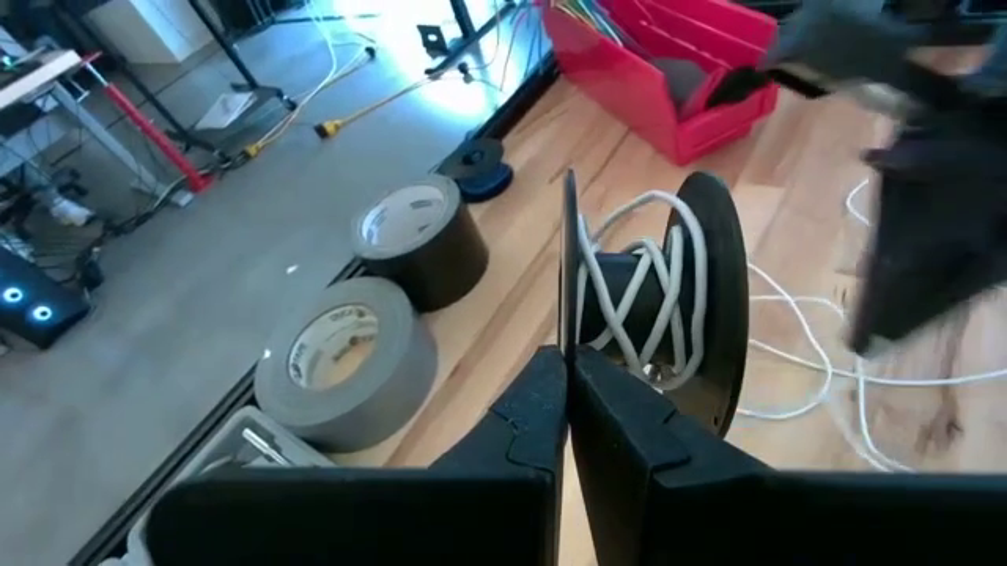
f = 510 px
If you push the grey tape roll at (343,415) toward the centre of the photo, on which side of it are you, right or left? -> Left.
If the arm reached for the image centre instead of the grey tape roll, which way would it need to shift to reach the grey tape roll, right or left? -> Left.
